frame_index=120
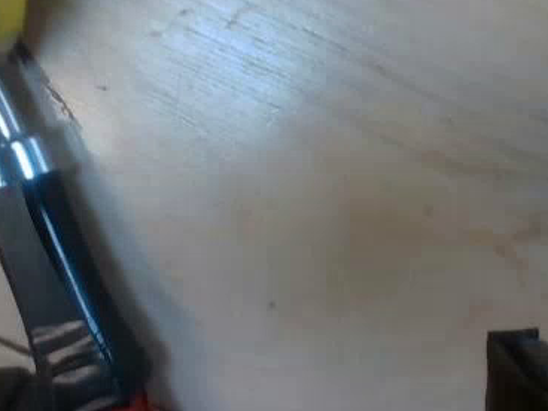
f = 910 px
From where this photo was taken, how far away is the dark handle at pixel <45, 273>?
Estimated at 9.9 in.
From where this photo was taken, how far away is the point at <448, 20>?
Depth: 9.8 in.
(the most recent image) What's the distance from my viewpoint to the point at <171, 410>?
Close to 11.1 in.
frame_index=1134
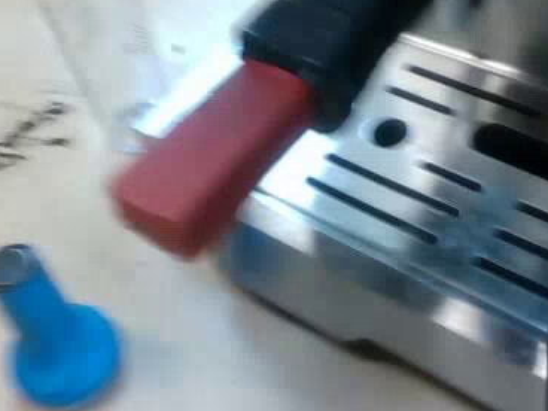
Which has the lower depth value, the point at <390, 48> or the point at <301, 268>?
The point at <390, 48> is in front.
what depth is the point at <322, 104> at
Estimated at 8.1 in.
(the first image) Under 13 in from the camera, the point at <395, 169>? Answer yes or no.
Yes.
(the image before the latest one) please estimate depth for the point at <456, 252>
That's 10.3 in.
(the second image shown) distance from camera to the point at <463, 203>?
Close to 13.8 in.
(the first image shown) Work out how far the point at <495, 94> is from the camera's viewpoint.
About 9.9 in.
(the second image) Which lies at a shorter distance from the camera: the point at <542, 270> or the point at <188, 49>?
Looks like the point at <542, 270>.
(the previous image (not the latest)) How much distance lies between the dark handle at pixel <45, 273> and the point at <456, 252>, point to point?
About 4.6 in apart.
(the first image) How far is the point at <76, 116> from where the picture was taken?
I'd say 10.4 in.
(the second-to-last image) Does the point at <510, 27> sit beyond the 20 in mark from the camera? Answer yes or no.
No.
